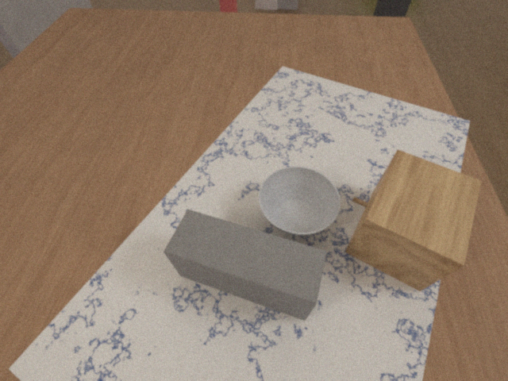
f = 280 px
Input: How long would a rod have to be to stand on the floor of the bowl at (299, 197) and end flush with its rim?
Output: 3.4 cm.
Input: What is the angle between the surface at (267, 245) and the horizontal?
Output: 0°.
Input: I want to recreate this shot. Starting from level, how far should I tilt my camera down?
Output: 55°.
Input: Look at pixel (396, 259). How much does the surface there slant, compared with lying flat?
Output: 90°.
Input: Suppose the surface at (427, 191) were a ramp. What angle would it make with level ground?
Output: 0°.
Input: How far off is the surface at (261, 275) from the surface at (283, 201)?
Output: 12.2 cm.
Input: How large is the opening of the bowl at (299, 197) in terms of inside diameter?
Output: 8.0 cm.
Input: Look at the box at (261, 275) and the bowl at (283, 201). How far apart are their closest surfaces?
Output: 1.8 cm.
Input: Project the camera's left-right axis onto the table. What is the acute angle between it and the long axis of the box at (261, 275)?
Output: 19°.
